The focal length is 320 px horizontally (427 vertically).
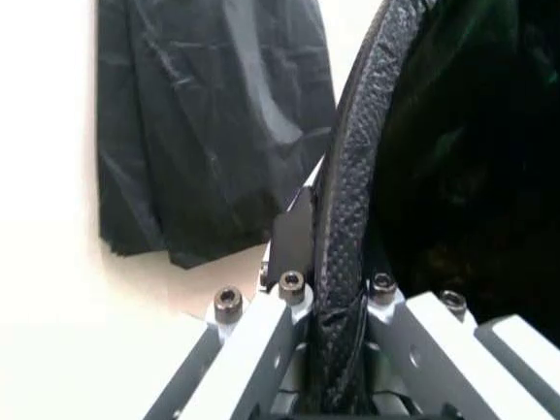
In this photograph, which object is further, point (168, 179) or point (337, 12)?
point (337, 12)

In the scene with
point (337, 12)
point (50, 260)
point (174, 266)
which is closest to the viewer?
point (50, 260)

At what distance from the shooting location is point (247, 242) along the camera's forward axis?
0.443m

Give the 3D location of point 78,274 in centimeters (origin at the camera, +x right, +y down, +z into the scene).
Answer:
(-24.4, 5.8, 38.6)

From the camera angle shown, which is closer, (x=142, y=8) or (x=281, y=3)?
(x=142, y=8)

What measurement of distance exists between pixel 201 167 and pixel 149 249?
0.336 feet

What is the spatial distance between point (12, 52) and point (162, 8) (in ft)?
0.532

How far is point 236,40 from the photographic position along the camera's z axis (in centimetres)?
40.9

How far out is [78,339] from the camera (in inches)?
15.33

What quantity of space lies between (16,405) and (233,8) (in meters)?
0.436

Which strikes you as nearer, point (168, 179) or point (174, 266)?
point (168, 179)

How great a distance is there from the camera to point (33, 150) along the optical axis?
0.359 metres

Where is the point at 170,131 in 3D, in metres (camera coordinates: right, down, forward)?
(-0.132, -0.071, 0.385)

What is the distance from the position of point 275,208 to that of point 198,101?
0.148m

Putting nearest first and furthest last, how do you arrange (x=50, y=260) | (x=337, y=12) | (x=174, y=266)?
(x=50, y=260), (x=174, y=266), (x=337, y=12)

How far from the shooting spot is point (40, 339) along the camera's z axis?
14.55 inches

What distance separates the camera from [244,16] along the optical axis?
0.421 m

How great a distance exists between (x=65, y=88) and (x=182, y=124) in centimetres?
13.6

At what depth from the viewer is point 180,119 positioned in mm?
387

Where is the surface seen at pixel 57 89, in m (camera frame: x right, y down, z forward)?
(-0.257, -0.104, 0.368)

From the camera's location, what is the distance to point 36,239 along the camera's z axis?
0.364m

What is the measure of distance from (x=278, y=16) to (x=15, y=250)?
39.3 cm

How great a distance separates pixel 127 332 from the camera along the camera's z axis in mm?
418
